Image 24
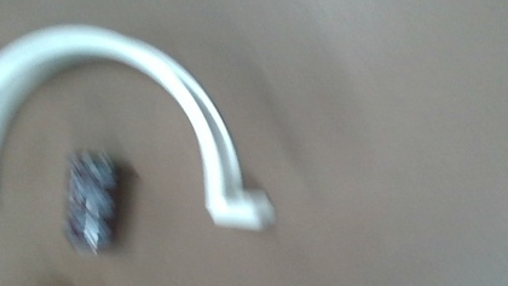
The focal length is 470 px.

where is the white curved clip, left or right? left
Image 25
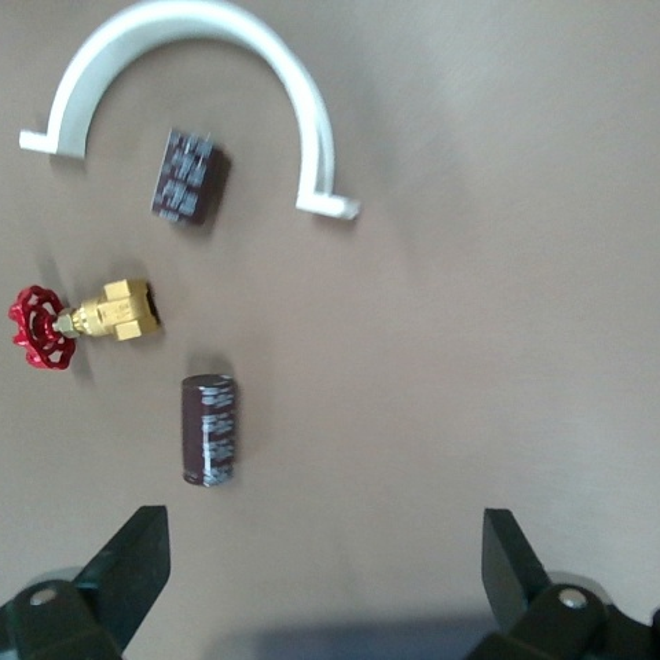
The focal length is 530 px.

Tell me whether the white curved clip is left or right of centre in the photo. left
